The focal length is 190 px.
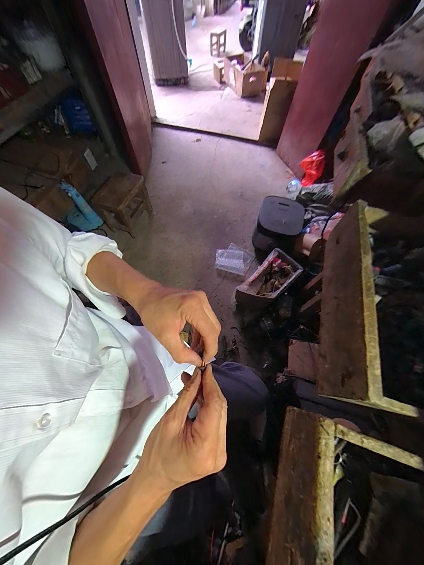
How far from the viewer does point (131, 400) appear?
30.5cm

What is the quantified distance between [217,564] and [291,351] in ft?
2.31

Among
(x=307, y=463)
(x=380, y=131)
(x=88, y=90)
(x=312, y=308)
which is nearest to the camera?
(x=307, y=463)

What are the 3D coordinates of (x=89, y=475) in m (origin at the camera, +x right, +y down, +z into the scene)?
(-0.159, 0.250, 0.244)

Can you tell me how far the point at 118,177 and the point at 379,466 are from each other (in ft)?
4.89

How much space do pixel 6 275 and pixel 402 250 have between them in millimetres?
645

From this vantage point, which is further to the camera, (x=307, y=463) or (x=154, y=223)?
(x=154, y=223)

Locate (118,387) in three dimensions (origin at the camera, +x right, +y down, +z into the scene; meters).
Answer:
(-0.146, 0.164, 0.296)

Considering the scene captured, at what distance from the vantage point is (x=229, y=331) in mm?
1020

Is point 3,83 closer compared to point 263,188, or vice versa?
point 3,83

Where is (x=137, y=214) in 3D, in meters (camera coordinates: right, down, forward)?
(-0.514, -0.464, 1.299)

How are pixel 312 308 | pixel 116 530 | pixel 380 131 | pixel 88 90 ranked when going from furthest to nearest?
pixel 88 90 → pixel 312 308 → pixel 380 131 → pixel 116 530

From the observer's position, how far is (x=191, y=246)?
1255 mm

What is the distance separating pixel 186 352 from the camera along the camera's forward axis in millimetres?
235

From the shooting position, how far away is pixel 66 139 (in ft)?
4.18

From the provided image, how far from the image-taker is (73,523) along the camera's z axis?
216mm

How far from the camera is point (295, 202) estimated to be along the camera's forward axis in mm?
1123

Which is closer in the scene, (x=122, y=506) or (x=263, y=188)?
(x=122, y=506)

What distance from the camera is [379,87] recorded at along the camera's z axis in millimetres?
755

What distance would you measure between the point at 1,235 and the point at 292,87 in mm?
2045

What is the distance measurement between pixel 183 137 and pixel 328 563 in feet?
7.61

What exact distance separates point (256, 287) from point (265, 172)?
118.7 centimetres

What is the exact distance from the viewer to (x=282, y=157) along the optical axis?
1.66 meters
